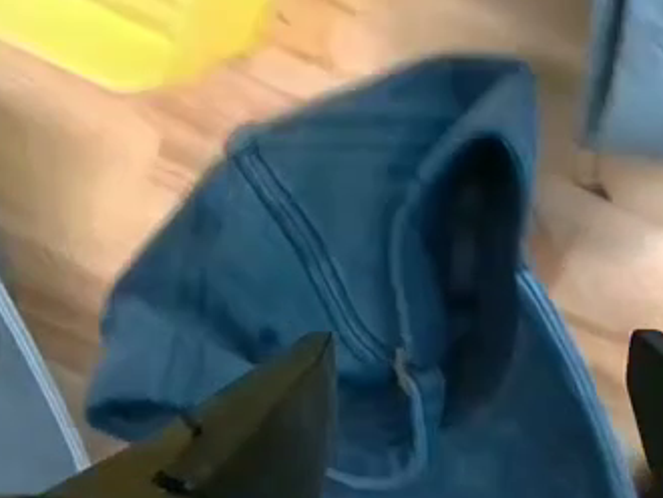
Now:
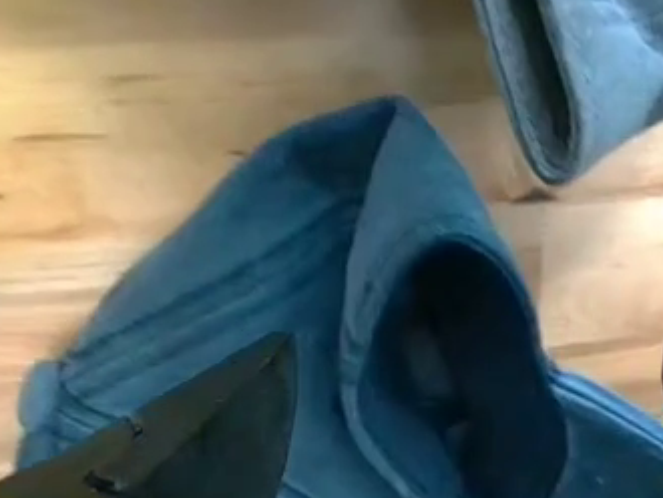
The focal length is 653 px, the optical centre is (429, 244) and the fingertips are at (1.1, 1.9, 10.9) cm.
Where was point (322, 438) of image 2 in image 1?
[372, 251]
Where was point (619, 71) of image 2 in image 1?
[661, 104]
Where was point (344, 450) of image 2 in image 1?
[381, 269]
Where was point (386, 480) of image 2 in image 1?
[397, 310]
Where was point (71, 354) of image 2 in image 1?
[267, 124]
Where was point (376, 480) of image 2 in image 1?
[390, 305]
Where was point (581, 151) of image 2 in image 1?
[604, 134]
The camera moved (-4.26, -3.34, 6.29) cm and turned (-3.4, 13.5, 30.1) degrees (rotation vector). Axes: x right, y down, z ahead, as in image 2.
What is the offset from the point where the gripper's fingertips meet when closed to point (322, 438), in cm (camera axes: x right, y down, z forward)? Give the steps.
Match in image 1: (372, 251)
Lens distortion: small
With the camera's turn undone = (372, 251) rotated by (3.4, -13.5, -30.1) degrees = (220, 283)
Disparity in y = 283 - 438 = -155 px
Pixels from centre = 283 - 244 = 39 px
Depth = (focal length · move down - pixels from centre · move ahead) / disparity = (653 · (-3.34) - 39 · 6.29) / (-155) = (-2181.02 - 245.31) / (-155) = -2426.33 / (-155) = 15.7 cm
Right of the camera = (x - centre x) · depth / focal length = (322 - 429) · 15.7 / 653 = -2.6 cm
Down from the camera = (y - centre y) · depth / focal length = (438 - 244) · 15.7 / 653 = 4.7 cm
From the fingertips = (right, down, depth) - fingertips = (-2.6, 4.7, 15.7) - (1.1, 1.9, 10.9) = (-3.7, 2.8, 4.8) cm
Between the fingers? no
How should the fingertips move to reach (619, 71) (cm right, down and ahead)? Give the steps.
Match in image 1: (661, 104)
Lens distortion: small
With the camera's turn undone = (661, 104) rotated by (3.4, -13.5, -30.1) degrees = (400, 14)
Disparity in x = 400 - 619 = -219 px
Pixels from centre = 400 - 429 = -29 px
Depth = (focal length · move right - pixels from centre · move ahead) / disparity = (653 · (-4.26) - (-29) · 6.29) / (-219) = (-2781.78 - (-182.41)) / (-219) = -2599.37 / (-219) = 11.9 cm
Right of the camera = (x - centre x) · depth / focal length = (619 - 429) · 11.9 / 653 = 3.5 cm
Down from the camera = (y - centre y) · depth / focal length = (71 - 244) · 11.9 / 653 = -3.2 cm
From the fingertips = (right, down, depth) - fingertips = (3.5, -3.2, 11.9) - (1.1, 1.9, 10.9) = (2.4, -5.1, 1.0) cm
Between the fingers? no
